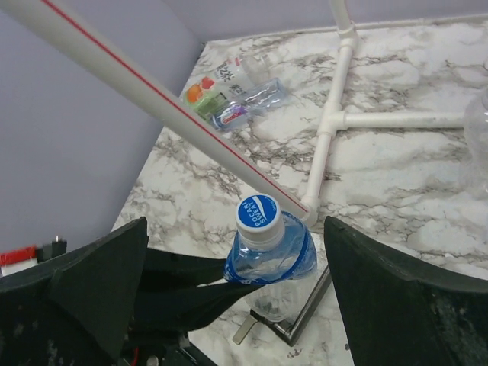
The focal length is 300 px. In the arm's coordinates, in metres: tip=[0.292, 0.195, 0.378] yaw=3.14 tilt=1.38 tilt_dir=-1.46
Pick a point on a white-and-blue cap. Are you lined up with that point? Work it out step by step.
White-and-blue cap: pixel (259, 213)
Spot straight below the gripper: (300, 259)
Gap right in the picture ≈ -0.004 m
Gap up in the picture ≈ 0.019 m
Picture right, in the arm's axes = (cos(yaw), sin(yaw)) = (cos(3.14), sin(3.14)) = (-1.000, 0.002)
Picture up, in the arm's axes = (-sin(yaw), cos(yaw)) = (-0.002, -1.000)
Move = gap right · picture right + gap up · picture up = -0.004 · (-1.000, 0.002) + 0.019 · (-0.002, -1.000) = (0.004, -0.019) m
Target = tip + move = (0.292, 0.195) + (0.004, -0.019) = (0.296, 0.176) m
Length of the move = √(0.004² + (-0.019)²) = 0.019 m
Lined up (within 0.02 m)? 0.019 < 0.02, so yes
